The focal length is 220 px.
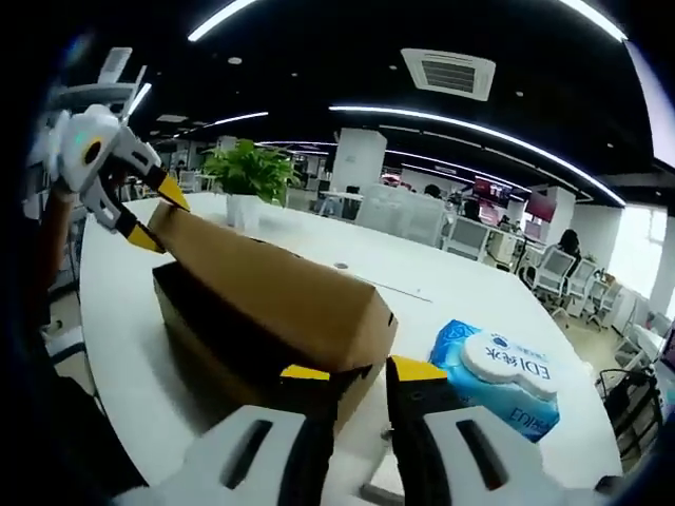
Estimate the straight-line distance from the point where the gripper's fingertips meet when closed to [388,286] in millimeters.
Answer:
415

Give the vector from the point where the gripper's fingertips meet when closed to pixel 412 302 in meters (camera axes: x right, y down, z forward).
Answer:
(0.123, 0.044, 0.354)

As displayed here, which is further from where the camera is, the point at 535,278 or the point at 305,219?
the point at 535,278

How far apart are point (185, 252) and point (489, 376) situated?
252mm

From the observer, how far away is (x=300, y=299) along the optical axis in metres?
0.100

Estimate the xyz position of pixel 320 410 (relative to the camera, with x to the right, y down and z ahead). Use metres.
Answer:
(-0.012, 0.053, 0.063)

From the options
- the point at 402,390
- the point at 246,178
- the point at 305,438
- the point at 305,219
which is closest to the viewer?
the point at 305,438

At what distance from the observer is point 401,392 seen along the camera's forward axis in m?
0.074

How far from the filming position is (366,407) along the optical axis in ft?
0.695

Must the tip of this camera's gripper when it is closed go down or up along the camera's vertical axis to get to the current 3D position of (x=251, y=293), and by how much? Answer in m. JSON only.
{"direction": "up", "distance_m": 0.037}

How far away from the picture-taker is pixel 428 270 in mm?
708

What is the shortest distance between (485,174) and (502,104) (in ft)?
10.012

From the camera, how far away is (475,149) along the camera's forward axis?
4.463 m

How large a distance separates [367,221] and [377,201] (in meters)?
0.129

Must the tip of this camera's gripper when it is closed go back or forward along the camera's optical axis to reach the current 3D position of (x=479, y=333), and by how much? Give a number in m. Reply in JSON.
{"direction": "forward", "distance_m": 0.045}

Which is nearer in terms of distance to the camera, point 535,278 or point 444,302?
point 444,302

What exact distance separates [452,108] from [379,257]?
3480 mm

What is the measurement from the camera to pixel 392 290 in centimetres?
51.7

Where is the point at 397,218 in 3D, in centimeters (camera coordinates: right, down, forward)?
(24.1, -21.5, 119.7)

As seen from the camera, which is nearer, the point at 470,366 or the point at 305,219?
the point at 470,366

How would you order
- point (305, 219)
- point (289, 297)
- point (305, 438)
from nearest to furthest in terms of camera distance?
point (305, 438), point (289, 297), point (305, 219)

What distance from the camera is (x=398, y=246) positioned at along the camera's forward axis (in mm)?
919

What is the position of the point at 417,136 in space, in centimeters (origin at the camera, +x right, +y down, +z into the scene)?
(164.5, -313.3, 496.4)

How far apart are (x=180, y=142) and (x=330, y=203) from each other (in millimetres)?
5312

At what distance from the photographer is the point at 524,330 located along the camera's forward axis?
0.418 meters

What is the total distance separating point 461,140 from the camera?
4271 mm

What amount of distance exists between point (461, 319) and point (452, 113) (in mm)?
3833
